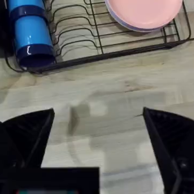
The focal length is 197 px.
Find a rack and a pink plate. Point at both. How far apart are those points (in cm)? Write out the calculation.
Rack: pixel (99, 43), depth ≈ 47.3 cm
Pink plate: pixel (145, 11), depth ≈ 44.6 cm
Difference across the image ≈ 12.2 cm
Depth difference = 47.3 − 44.6 = 2.7 cm
Distance = √(difference across the image² + depth difference²) = √(12.2² + 2.7²) = 12.5 cm
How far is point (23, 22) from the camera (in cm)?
37.8
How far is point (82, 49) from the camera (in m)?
0.469
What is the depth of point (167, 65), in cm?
47.9
